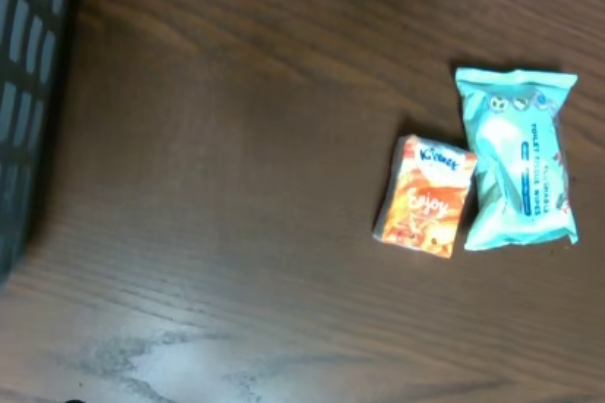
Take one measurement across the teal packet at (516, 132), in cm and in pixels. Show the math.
Physical size ≈ 11.8 cm
Edge pixels: (516, 70), (517, 243)
Apparent size = √((517 − 516)² + (243 − 70)²) = 173 px
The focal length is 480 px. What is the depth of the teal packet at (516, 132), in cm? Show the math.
Distance = focal length × physical size / apparent size = 480 × 11.8 / 173 = 32.7 cm
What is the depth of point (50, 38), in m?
0.25
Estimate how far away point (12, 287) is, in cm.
30.8
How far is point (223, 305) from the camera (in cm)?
33.1
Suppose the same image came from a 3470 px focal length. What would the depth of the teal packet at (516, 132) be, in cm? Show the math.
Distance = focal length × physical size / apparent size = 3470 × 11.8 / 173 = 236.7 cm
